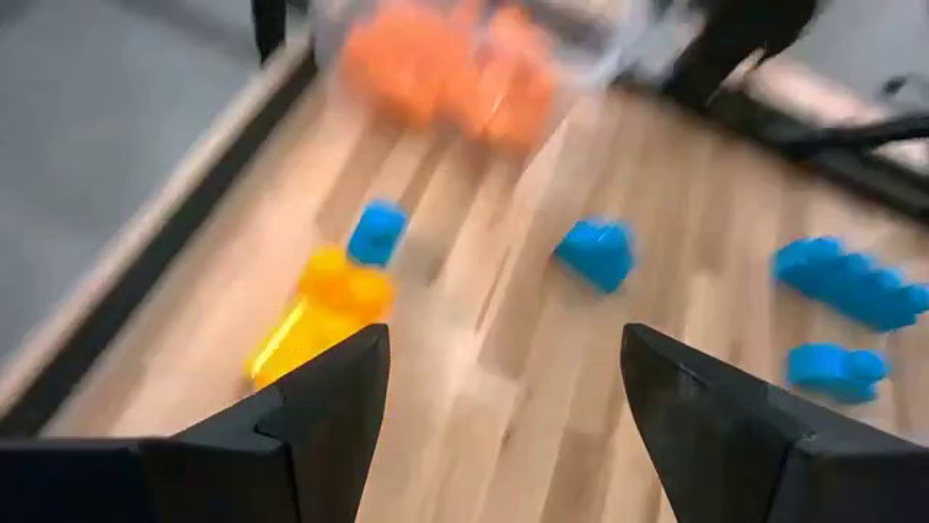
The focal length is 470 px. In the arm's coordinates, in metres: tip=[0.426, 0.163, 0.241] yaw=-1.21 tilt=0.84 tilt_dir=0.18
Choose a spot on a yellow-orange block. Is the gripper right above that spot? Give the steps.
Yellow-orange block: pixel (314, 314)
Where the gripper would land: (414, 453)
Gap right in the picture ≈ -0.074 m
Gap up in the picture ≈ 0.080 m
Picture right, in the arm's axes = (cos(yaw), sin(yaw)) = (cos(-1.21), sin(-1.21)) = (0.353, -0.936)
Picture up, in the arm's axes = (-sin(yaw), cos(yaw)) = (0.936, 0.353)
Move = gap right × picture right + gap up × picture up = -0.074 × (0.353, -0.936) + 0.080 × (0.936, 0.353) = (0.049, 0.098) m
Target = tip + move = (0.426, 0.163) + (0.049, 0.098) = (0.475, 0.261) m
Length of the move = √(0.049² + 0.098²) = 0.110 m
Lined up (within 0.02 m)? 0.110 ≥ 0.02, so no
